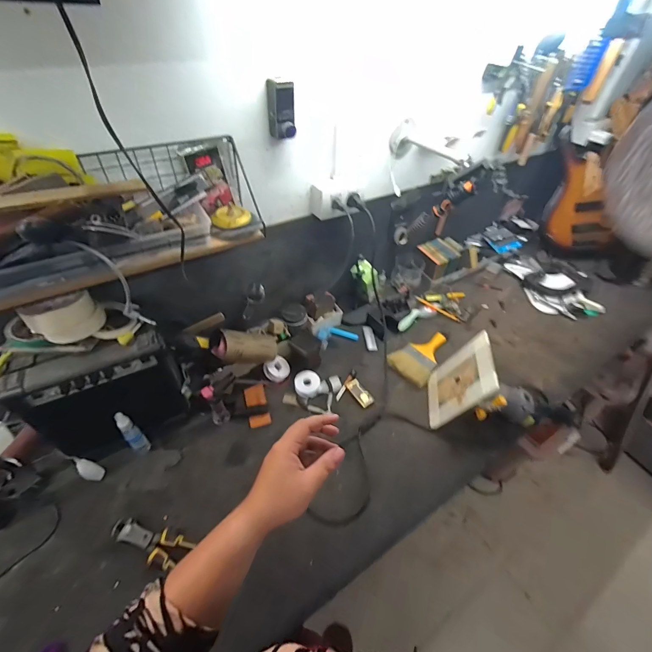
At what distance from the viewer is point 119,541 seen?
0.611 m

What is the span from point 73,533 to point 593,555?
163.1 cm

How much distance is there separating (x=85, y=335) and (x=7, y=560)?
1.378 feet

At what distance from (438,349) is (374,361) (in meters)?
0.200

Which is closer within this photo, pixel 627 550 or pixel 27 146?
pixel 27 146

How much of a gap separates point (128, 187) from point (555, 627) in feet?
5.596

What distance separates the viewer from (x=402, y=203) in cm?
89.7

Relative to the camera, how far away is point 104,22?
0.385 m

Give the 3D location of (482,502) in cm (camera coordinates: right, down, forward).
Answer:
(62.7, 69.9, 136.4)

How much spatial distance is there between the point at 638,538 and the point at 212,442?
1579mm

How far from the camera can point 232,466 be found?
2.363 feet

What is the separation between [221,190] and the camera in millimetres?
603

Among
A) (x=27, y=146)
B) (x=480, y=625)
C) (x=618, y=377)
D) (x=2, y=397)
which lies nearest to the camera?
(x=27, y=146)

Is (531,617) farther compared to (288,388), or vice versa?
(531,617)

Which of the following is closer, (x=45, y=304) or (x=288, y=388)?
(x=45, y=304)

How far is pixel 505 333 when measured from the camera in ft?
3.256

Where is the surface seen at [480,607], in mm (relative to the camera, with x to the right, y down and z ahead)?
(520, 939, 1169)

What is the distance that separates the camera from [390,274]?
1091 millimetres

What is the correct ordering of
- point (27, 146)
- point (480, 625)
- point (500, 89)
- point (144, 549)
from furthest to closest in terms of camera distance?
point (480, 625)
point (500, 89)
point (144, 549)
point (27, 146)

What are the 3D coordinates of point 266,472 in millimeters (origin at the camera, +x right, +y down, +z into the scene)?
(-69, 168, 397)

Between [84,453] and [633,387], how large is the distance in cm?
177.9

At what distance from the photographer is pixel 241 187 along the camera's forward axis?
0.632 metres

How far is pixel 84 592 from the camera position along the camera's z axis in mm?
583
